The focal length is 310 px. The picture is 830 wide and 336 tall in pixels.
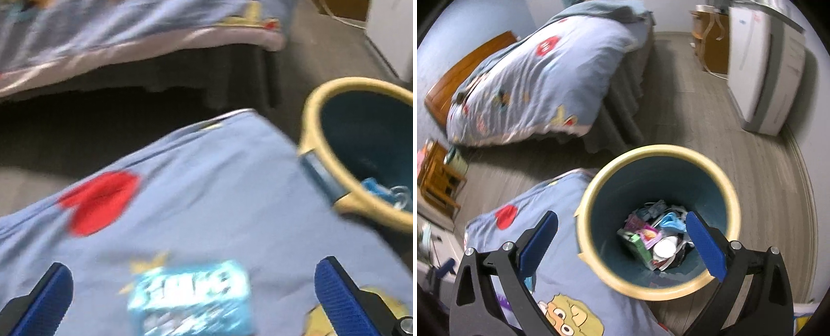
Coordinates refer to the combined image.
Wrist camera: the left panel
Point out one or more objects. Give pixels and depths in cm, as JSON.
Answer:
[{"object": "blue cartoon quilt", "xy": [145, 208], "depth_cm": 30.4}, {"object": "light-blue wrapper", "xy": [192, 309], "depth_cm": 23.3}]

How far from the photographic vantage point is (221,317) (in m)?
0.23

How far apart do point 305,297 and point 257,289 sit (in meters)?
0.04

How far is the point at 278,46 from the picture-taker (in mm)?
374

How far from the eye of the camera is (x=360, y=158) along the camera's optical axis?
49.4 centimetres

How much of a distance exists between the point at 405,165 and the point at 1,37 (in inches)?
31.50

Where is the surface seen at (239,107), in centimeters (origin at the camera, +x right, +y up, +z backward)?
(6.6, 11.9, -59.3)

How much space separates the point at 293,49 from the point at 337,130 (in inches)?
26.42

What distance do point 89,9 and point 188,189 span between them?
1.204ft

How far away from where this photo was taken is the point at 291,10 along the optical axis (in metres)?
0.37

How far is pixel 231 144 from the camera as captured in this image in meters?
0.35

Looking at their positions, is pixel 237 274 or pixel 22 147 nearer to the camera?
pixel 237 274

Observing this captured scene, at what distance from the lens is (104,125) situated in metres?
0.74

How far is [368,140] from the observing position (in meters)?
0.47

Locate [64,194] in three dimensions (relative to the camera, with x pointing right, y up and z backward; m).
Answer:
(-0.154, -0.028, -0.305)

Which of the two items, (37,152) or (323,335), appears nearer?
(323,335)

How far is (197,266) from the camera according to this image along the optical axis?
26.3cm

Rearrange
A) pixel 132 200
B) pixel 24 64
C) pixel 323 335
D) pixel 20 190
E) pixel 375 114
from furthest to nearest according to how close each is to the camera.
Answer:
pixel 20 190, pixel 24 64, pixel 375 114, pixel 132 200, pixel 323 335
